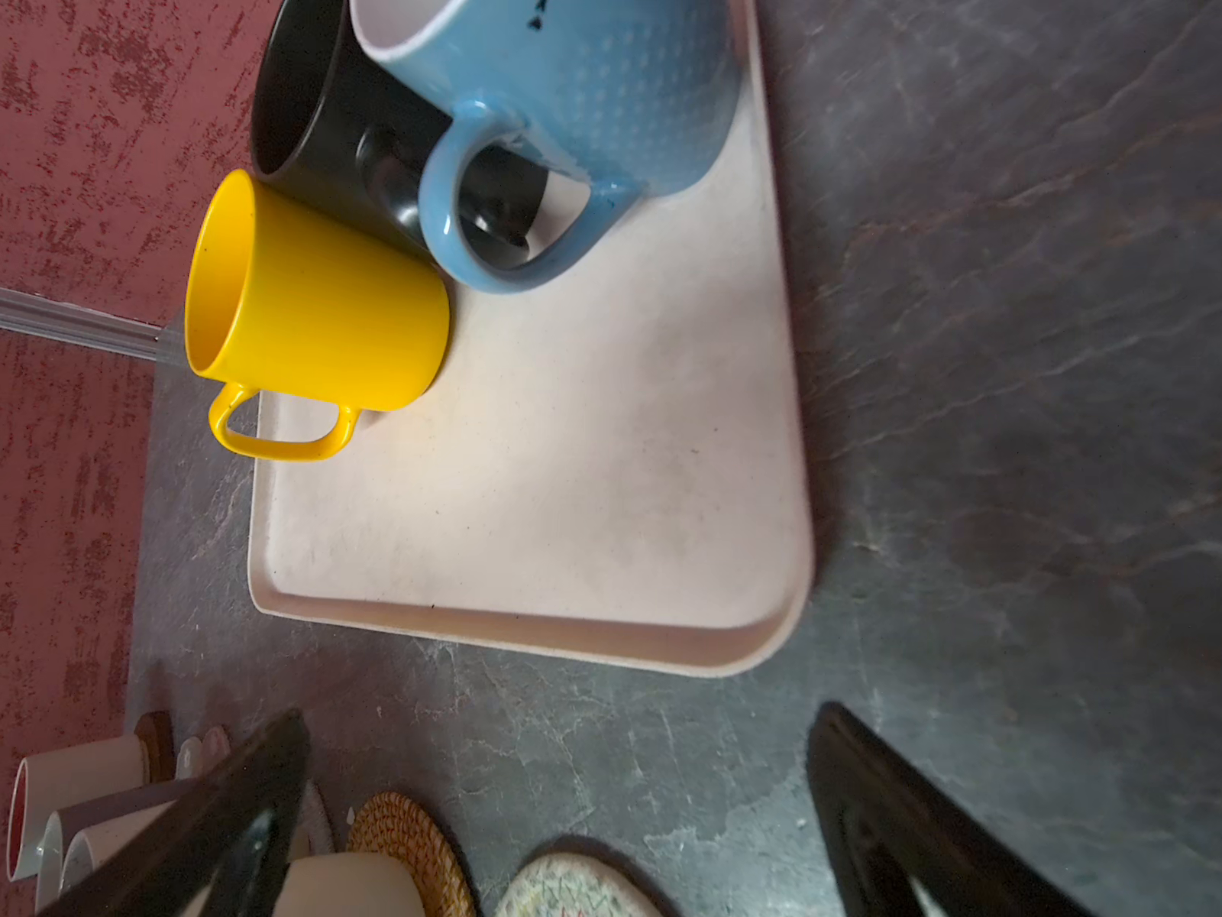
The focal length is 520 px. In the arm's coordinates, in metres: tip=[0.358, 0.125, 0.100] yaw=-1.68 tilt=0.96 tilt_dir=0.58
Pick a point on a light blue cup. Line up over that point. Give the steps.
Light blue cup: pixel (598, 84)
Going straight down, the gripper lands at: (715, 676)
Error right in the image: about 0.008 m (measured parallel to the ground, though from here the point appears left of the landing spot)
Error up in the image: about 0.138 m
Image right, in the arm's axes = (cos(yaw), sin(yaw)) = (cos(-1.68), sin(-1.68)) = (-0.109, -0.994)
Image up, in the arm's axes = (-sin(yaw), cos(yaw)) = (0.994, -0.109)
Move = error right * image right + error up * image up = 0.008 * (-0.109, -0.994) + 0.138 * (0.994, -0.109) = (0.136, -0.023) m
New position = tip + move = (0.358, 0.125) + (0.136, -0.023) = (0.494, 0.102) m
Length of the move = sqrt(0.136^2 + (-0.023)^2) = 0.138 m
Lined up to begin with (within 0.02 m)? 0.138 >= 0.02, so no
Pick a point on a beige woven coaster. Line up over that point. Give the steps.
Beige woven coaster: pixel (395, 829)
Going straight down, the gripper lands at: (715, 676)
Error right in the image: about -0.173 m
Error up in the image: about -0.085 m
Image right, in the arm's axes = (cos(yaw), sin(yaw)) = (cos(-1.68), sin(-1.68)) = (-0.109, -0.994)
Image up, in the arm's axes = (-sin(yaw), cos(yaw)) = (0.994, -0.109)
Move = error right * image right + error up * image up = -0.173 * (-0.109, -0.994) + (-0.085) * (0.994, -0.109) = (-0.066, 0.181) m
New position = tip + move = (0.358, 0.125) + (-0.066, 0.181) = (0.292, 0.306) m
Length of the move = sqrt((-0.066)^2 + 0.181^2) = 0.193 m
Lined up to begin with (within 0.02 m)? 0.193 >= 0.02, so no
